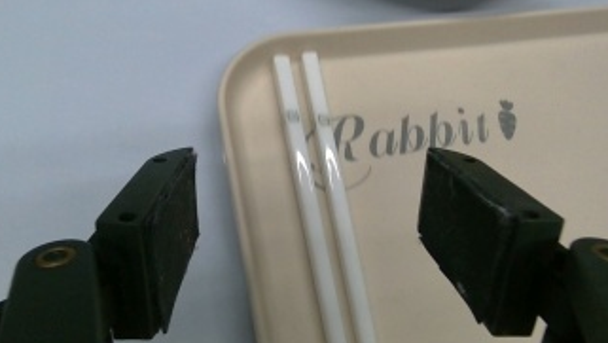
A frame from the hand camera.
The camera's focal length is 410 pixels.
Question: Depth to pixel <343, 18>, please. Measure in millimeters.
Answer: The estimated depth of pixel <343, 18> from the camera is 201 mm.

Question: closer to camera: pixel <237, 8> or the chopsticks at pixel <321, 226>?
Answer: Of pixel <237, 8> and the chopsticks at pixel <321, 226>, the one in front from the camera's view is the chopsticks at pixel <321, 226>.

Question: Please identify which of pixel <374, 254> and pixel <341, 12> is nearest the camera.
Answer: In this photo, of pixel <374, 254> and pixel <341, 12>, the one closer to the camera is pixel <374, 254>.

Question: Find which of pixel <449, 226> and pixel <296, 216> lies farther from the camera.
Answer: Ranking pixel <449, 226> and pixel <296, 216> by depth, the farther comes out as pixel <296, 216>.

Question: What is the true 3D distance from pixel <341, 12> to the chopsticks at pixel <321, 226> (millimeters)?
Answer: The vector from pixel <341, 12> to the chopsticks at pixel <321, 226> has a length of 110 mm.

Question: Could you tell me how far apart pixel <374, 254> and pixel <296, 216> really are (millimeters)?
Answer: Between pixel <374, 254> and pixel <296, 216>, the distance is 32 mm.

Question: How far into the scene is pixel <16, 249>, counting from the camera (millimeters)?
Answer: Looking through the camera, pixel <16, 249> is about 135 mm away.

